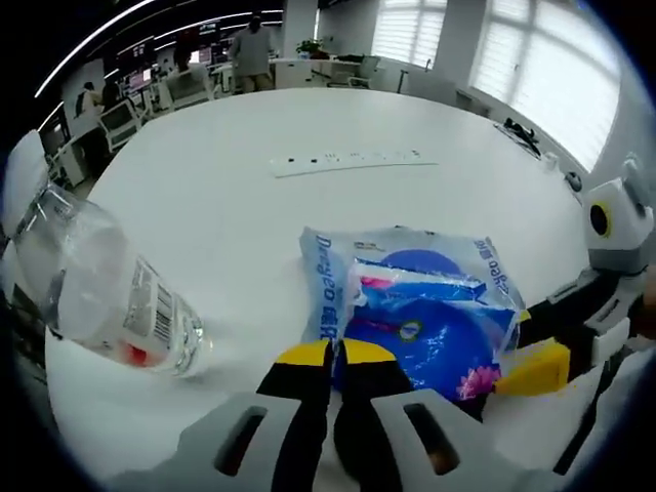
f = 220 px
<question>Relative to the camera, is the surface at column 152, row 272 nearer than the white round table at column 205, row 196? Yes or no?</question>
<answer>yes</answer>
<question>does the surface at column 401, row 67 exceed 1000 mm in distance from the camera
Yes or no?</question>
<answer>yes</answer>
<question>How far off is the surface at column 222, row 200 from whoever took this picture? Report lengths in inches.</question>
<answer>9 in</answer>
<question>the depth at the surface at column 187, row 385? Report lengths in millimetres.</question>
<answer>112 mm</answer>
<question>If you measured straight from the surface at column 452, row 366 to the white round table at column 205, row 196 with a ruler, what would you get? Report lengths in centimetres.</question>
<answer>31 cm</answer>
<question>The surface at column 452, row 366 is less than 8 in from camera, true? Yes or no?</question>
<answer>yes</answer>
